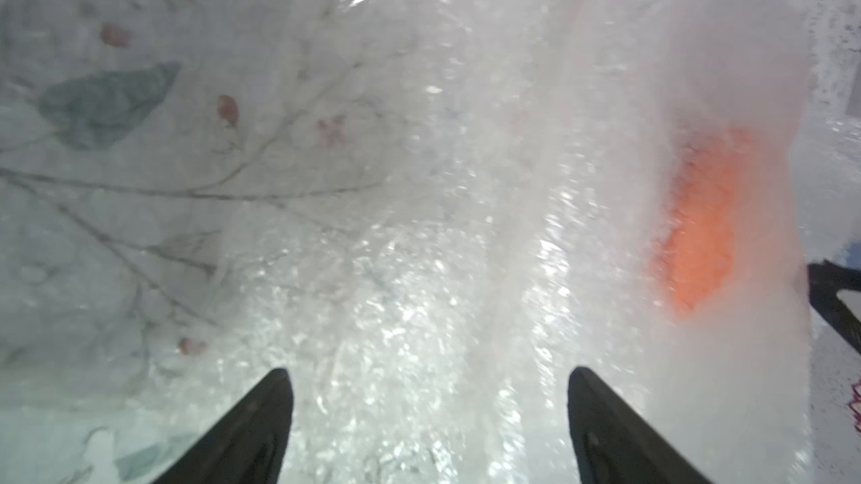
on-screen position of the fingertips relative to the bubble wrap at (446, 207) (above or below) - below
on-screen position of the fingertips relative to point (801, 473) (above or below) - above
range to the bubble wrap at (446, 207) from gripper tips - 7.1 centimeters
